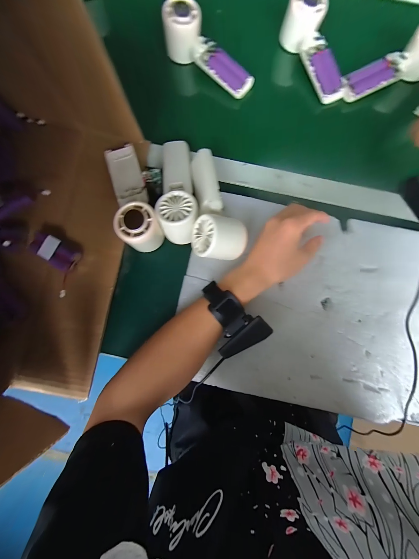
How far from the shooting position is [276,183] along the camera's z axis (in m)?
0.346

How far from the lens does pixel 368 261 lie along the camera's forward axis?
0.319 meters

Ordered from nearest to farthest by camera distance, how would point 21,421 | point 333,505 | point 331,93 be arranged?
1. point 333,505
2. point 21,421
3. point 331,93

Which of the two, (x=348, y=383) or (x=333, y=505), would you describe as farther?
(x=348, y=383)

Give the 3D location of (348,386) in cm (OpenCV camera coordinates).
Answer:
(19.1, 14.7, 29.4)

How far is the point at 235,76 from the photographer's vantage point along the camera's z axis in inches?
14.06

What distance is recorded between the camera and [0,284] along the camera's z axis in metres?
0.300

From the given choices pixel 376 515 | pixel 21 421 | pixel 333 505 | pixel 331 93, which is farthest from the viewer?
pixel 331 93

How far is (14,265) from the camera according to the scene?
1.027 ft

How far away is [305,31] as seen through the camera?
34.6 centimetres

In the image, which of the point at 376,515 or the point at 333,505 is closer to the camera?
the point at 376,515

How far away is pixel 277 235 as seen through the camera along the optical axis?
261 mm

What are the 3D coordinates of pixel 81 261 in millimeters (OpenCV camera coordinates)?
(-184, -26, 306)

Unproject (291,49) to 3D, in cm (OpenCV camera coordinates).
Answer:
(14.4, -40.5, 37.4)

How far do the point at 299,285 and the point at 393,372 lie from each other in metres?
0.174

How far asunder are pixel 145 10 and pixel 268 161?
0.381 metres

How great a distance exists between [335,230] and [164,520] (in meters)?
0.391

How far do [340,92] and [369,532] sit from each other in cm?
56.2

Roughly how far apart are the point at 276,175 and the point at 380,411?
14.73 inches

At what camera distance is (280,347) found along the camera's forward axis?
30.8cm

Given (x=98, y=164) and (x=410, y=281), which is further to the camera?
(x=98, y=164)

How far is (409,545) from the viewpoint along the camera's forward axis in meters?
0.158

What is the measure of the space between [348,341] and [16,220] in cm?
51.0
